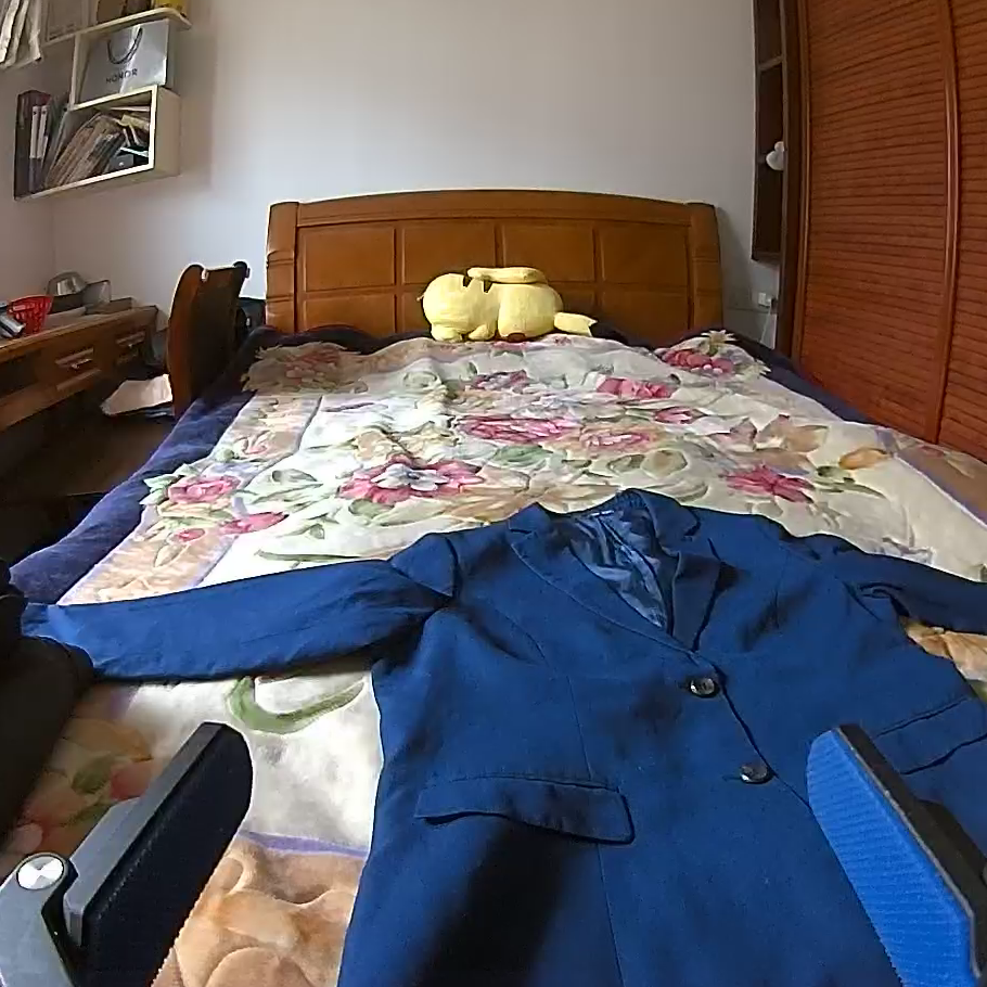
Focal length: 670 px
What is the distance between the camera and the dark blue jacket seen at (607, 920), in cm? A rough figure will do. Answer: Roughly 29 centimetres.
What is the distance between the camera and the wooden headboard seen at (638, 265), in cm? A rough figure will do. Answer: Roughly 192 centimetres.
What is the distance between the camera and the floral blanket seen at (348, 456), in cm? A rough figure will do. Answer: Roughly 103 centimetres.
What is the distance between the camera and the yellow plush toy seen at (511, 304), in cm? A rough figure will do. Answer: Roughly 169 centimetres.
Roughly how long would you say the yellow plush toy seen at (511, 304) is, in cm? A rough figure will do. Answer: Best guess, 38 centimetres.
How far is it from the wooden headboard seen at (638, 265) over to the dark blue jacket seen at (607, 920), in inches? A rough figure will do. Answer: It comes to 77 inches.
